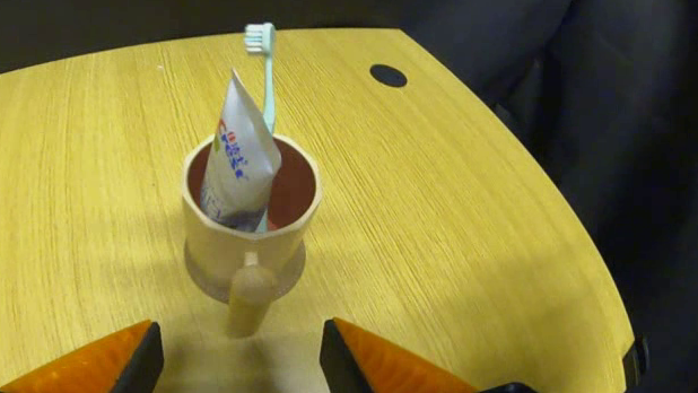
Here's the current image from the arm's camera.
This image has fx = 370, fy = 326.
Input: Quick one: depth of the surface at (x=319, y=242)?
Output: 0.273 m from the camera.
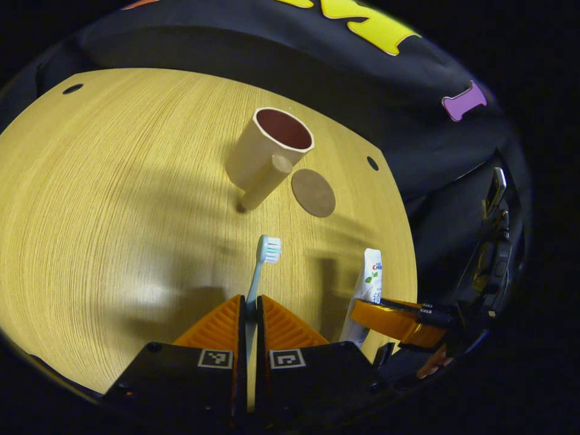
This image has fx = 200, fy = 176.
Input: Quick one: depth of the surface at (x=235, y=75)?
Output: 0.303 m from the camera.
